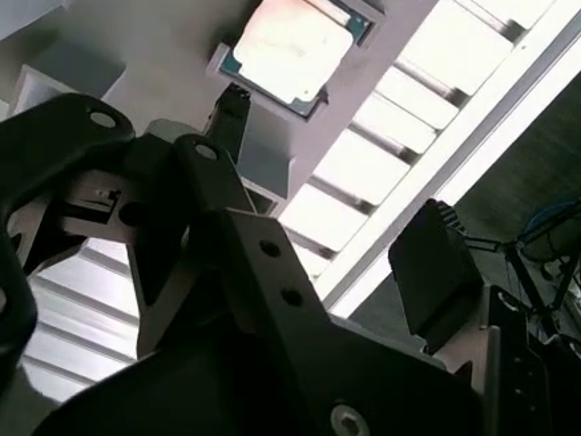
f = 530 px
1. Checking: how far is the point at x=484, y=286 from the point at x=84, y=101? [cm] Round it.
Approximately 10 centimeters
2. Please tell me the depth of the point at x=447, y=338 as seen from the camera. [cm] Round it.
Approximately 12 centimeters
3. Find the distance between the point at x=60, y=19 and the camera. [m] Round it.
Approximately 0.24 meters
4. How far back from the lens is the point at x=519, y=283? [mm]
Approximately 1249 millimeters
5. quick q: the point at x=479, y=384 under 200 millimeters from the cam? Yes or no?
Yes
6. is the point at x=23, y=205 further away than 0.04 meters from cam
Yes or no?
Yes
